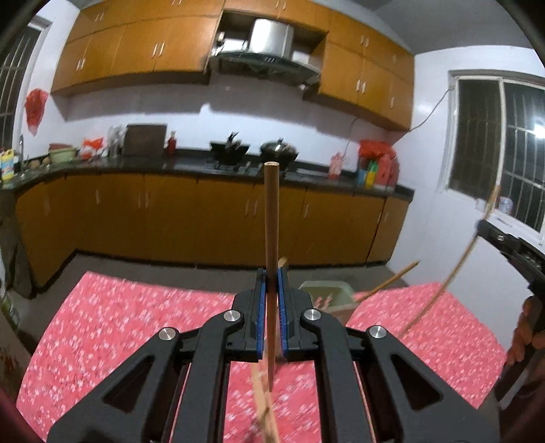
### Give me the range from the camera to the red flowered tablecloth @ (136, 324). In cm, please. Round it.
About 32 centimetres from the camera.

### Please report the distance between the lens and the pale green utensil holder @ (328, 292). In cm, please. Round it.
About 34 centimetres.

### Is the wooden chopstick @ (271, 221) out past 20 centimetres from the camera?
Nope.

### Which is closest to the camera between pixel (439, 140) and pixel (416, 174)?
Going with pixel (439, 140).

### So how far away from us is pixel (322, 185) in this picture? In cm, please. Round it.
Roughly 150 centimetres.

### Could you work out the distance between pixel (227, 119) and the red flowered tablecloth @ (136, 324)? In cm, please. Round it.
Close to 176 centimetres.

### Depth estimate for pixel (132, 112), please. In cm, please. Round it.
It's about 143 centimetres away.

### Say the depth of pixel (327, 248). In cm, please. Round it.
Roughly 172 centimetres from the viewpoint.

